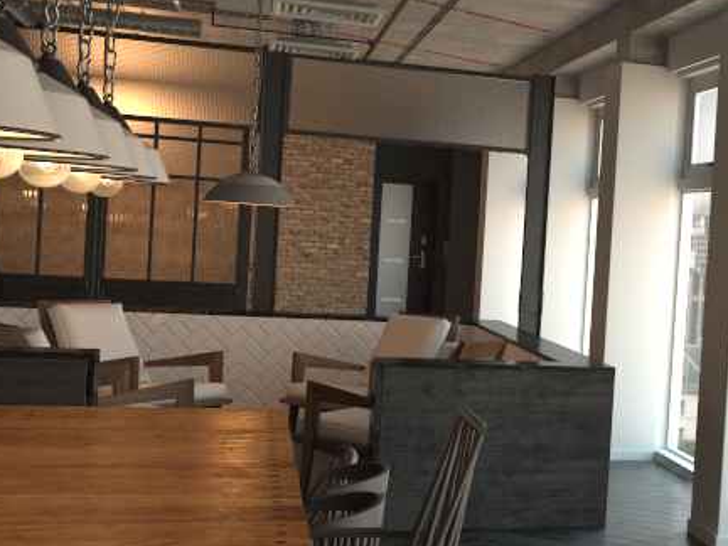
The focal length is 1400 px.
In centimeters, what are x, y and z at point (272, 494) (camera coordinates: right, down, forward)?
(-21, 55, 375)

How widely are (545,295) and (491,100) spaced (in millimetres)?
1852

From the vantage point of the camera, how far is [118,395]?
7681mm

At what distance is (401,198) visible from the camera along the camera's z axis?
1861 cm

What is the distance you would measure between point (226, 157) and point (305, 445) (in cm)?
479

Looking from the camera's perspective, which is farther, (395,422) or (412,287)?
(412,287)

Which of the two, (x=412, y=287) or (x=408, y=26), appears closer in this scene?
(x=408, y=26)

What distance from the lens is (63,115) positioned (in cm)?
263

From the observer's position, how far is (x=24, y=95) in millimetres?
1998

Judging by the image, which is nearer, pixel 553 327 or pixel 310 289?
pixel 553 327

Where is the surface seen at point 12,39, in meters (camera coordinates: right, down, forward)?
(-0.55, -0.39, 2.69)

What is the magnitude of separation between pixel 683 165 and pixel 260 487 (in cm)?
619

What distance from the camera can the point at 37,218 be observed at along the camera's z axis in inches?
480

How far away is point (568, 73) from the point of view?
12056 millimetres

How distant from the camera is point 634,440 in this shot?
31.0 feet

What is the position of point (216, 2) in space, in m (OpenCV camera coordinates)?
(-0.88, -1.75, 9.99)

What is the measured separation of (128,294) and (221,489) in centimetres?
856

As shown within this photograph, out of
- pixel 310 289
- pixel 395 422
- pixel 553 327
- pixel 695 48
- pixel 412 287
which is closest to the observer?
pixel 395 422

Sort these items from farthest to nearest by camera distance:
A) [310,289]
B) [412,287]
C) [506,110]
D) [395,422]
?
[412,287] > [310,289] > [506,110] > [395,422]

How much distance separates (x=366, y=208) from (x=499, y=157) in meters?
1.79

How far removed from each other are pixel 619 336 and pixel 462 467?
19.9 ft

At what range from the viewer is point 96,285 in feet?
40.1

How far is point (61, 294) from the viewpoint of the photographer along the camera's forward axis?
40.1 ft
